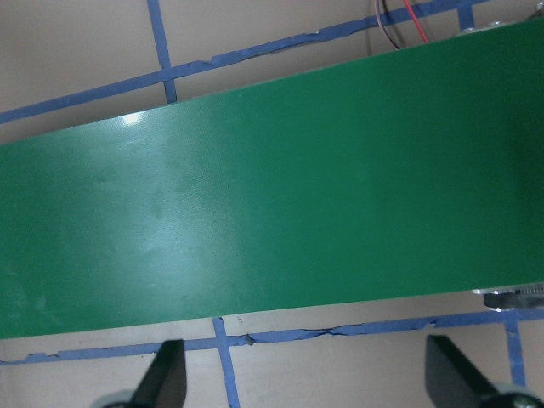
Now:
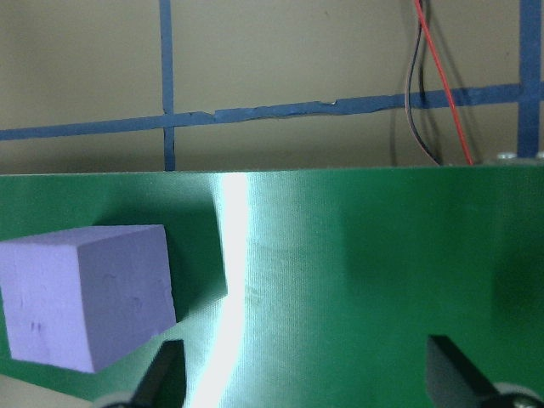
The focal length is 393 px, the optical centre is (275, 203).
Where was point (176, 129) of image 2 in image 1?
[176, 81]
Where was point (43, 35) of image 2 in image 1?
[15, 15]
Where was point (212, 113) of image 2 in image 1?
[210, 60]
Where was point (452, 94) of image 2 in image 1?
[411, 8]
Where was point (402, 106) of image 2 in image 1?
[373, 25]
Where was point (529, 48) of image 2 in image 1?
out of view
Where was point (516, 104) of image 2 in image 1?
[455, 10]
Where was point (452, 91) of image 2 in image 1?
[410, 6]
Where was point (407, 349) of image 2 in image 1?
[426, 185]
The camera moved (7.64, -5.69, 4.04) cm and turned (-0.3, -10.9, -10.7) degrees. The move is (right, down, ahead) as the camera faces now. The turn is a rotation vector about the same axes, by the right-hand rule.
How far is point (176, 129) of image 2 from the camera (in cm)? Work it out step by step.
Match in image 1: (176, 81)
Lens distortion: small
Without the rotation = (176, 81) rotated by (0.3, 10.9, 10.7) degrees = (276, 73)
Parallax in x = 276 - 176 = 100 px
Pixels from centre = 276 - 275 = 1 px
Depth = (focal length * move right - pixels from centre * move ahead) / parallax = (393 * 7.64 - 1 * 4.04) / 100 = (3002.52 - 4.04) / 100 = 2998.48 / 100 = 30.0 cm
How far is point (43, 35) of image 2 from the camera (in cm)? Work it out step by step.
Match in image 1: (15, 15)
Lens distortion: small
Without the rotation = (15, 15) rotated by (0.3, 10.9, 10.7) degrees = (145, -5)
Parallax in x = 145 - 43 = 102 px
Pixels from centre = 145 - 275 = -130 px
Depth = (focal length * move right - pixels from centre * move ahead) / parallax = (393 * 7.64 - (-130) * 4.04) / 102 = (3002.52 - (-525.2)) / 102 = 3527.72 / 102 = 34.6 cm
